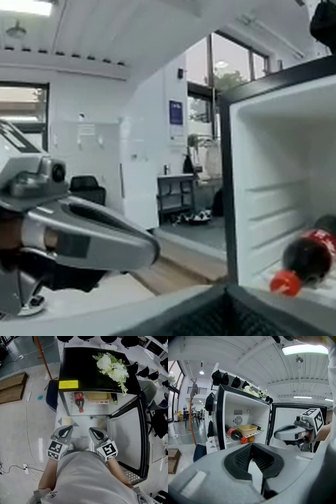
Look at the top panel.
> the depth at the cola bottle at 314,251?
Options: 21.5 centimeters | 10.3 centimeters
21.5 centimeters
> the depth at the surface at 146,90?
Options: 749.3 centimeters | 101.4 centimeters | 197.6 centimeters | 384.7 centimeters
384.7 centimeters
> the depth at the surface at 276,245?
Options: 31.1 centimeters | 15.1 centimeters | 63.9 centimeters
31.1 centimeters
